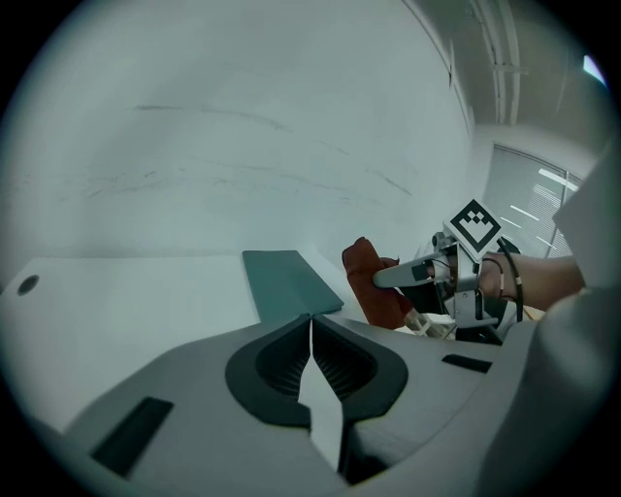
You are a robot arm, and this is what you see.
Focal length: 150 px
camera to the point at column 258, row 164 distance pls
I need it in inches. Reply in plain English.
Along the camera's viewing axis, the point at column 258, row 164 is 11.4 inches out.
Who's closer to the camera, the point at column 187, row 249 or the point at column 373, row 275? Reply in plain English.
Comparing how far the point at column 187, row 249 and the point at column 373, row 275 are from the camera, the nearer is the point at column 373, row 275.
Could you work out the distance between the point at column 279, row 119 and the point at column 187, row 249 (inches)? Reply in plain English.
The distance separating the point at column 279, row 119 and the point at column 187, row 249 is roughly 14.3 inches.
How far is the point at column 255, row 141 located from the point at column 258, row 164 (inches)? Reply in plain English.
The distance separating the point at column 255, row 141 and the point at column 258, row 164 is roughly 2.0 inches.
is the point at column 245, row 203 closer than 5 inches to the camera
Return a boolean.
false
